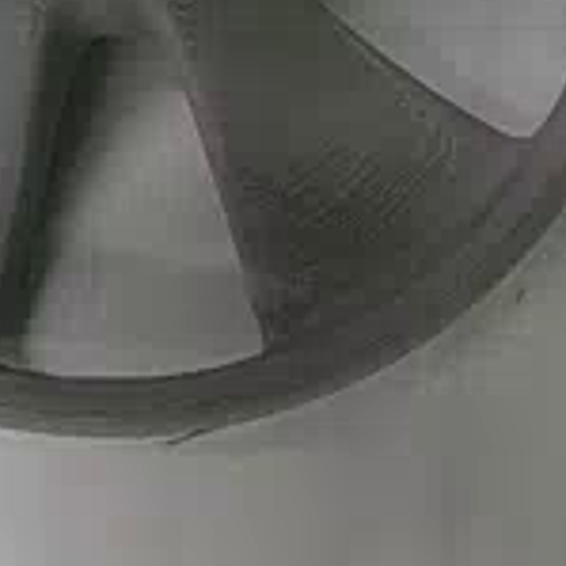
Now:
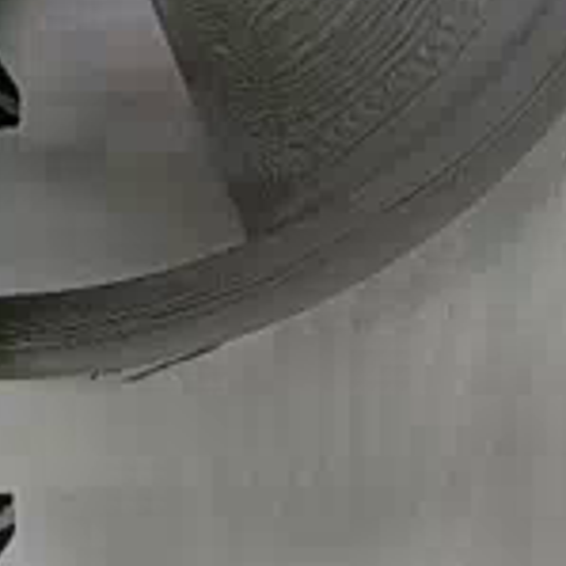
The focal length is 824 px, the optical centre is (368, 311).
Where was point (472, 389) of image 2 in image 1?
[437, 470]
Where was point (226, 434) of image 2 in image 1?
[246, 491]
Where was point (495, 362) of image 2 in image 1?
[457, 451]
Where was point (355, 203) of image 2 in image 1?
[350, 339]
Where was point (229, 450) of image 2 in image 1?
[248, 503]
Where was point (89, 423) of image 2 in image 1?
[144, 475]
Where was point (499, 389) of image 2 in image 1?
[458, 472]
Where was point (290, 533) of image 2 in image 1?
out of view
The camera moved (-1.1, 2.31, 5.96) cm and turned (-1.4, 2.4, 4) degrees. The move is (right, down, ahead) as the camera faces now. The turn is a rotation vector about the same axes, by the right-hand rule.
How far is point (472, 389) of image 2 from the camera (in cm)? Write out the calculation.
Same point in image 1: (437, 470)
Lens distortion: small
With the camera's turn undone = (437, 470) rotated by (1.4, -2.4, -4) degrees = (412, 445)
Shift in x = 412 - 472 = -60 px
Pixels from centre = 412 - 368 = 44 px
Depth = (focal length * move right - pixels from centre * move ahead) / shift = (824 * (-1.1) - 44 * 5.96) / (-60) = (-906.4 - 262.24) / (-60) = -1168.64 / (-60) = 19.5 cm
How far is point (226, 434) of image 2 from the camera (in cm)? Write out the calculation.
Same point in image 1: (246, 491)
Lens distortion: small
With the camera's turn undone = (246, 491) rotated by (1.4, -2.4, -4) degrees = (223, 480)
Shift in y = 480 - 434 = 46 px
Pixels from centre = 480 - 311 = 169 px
Depth = (focal length * move down - pixels from centre * move ahead) / shift = (824 * 2.31 - 169 * 5.96) / 46 = (1903.44 - 1007.24) / 46 = 896.2 / 46 = 19.5 cm
